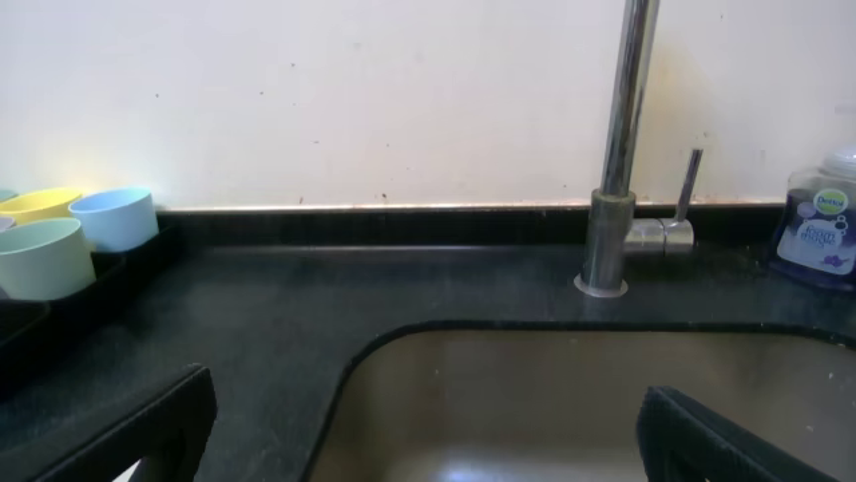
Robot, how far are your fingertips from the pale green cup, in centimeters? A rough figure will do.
About 44 centimetres.
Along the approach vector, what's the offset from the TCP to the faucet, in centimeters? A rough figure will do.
About 29 centimetres.
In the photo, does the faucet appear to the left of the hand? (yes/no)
No.
